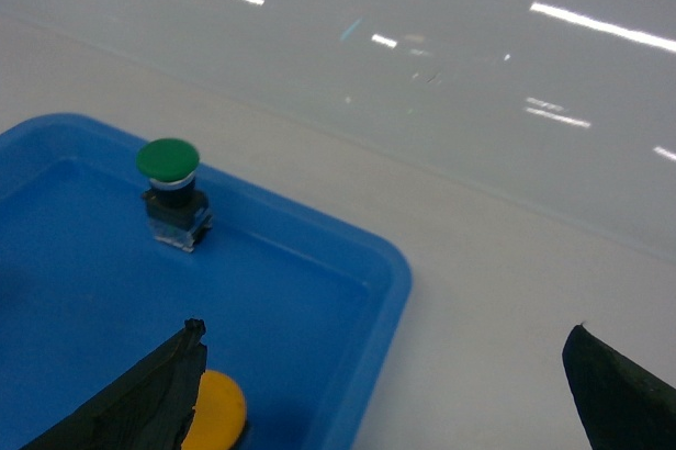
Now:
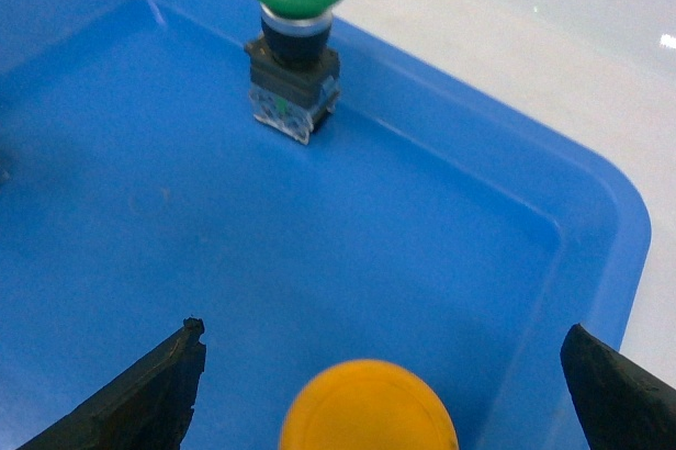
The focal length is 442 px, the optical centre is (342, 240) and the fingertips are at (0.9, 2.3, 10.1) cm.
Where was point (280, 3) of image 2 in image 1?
[158, 175]
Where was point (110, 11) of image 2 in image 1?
[45, 172]
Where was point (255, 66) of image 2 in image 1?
[149, 207]
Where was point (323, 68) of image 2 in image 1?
[195, 204]
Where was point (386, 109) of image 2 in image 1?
[246, 221]
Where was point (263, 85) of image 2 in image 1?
[157, 218]
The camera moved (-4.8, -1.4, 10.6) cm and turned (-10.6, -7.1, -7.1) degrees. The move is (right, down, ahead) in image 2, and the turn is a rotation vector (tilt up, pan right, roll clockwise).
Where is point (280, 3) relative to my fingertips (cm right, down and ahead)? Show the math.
Match in image 1: (158, 175)
Lens distortion: small
With the camera's turn undone = (158, 175) rotated by (10.6, 7.1, 7.1) degrees = (227, 73)
Shift in y = 73 − 3 = 70 px
Pixels from centre = 73 − 240 = -167 px
Depth = (focal length × move down − pixels from centre × move ahead) / shift = (442 × (-1.4) − (-167) × 10.6) / 70 = (-618.8 − (-1770.2)) / 70 = 1151.4 / 70 = 16.4 cm
Right of the camera = (x − centre x) × depth / focal length = (280 − 342) × 16.4 / 442 = -2.3 cm
Down from the camera = (y − centre y) × depth / focal length = (3 − 240) × 16.4 / 442 = -8.8 cm
From the fingertips = (right, down, depth) − fingertips = (-2.3, -8.8, 16.4) − (0.9, 2.3, 10.1) = (-3.2, -11.1, 6.3) cm
Would closing now pinch that exact spot? no
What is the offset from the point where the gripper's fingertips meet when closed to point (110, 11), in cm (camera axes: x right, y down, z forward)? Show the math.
Match in image 1: (45, 172)
Lens distortion: small
With the camera's turn undone = (45, 172) rotated by (10.6, 7.1, 7.1) degrees = (121, 60)
Shift in y = 60 − 11 = 49 px
Pixels from centre = 60 − 240 = -180 px
Depth = (focal length × move down − pixels from centre × move ahead) / shift = (442 × (-1.4) − (-180) × 10.6) / 49 = (-618.8 − (-1908)) / 49 = 1289.2 / 49 = 26.3 cm
Right of the camera = (x − centre x) × depth / focal length = (110 − 342) × 26.3 / 442 = -13.8 cm
Down from the camera = (y − centre y) × depth / focal length = (11 − 240) × 26.3 / 442 = -13.6 cm
From the fingertips = (right, down, depth) − fingertips = (-13.8, -13.6, 26.3) − (0.9, 2.3, 10.1) = (-14.7, -15.9, 16.2) cm
Would closing now pinch that exact spot? no
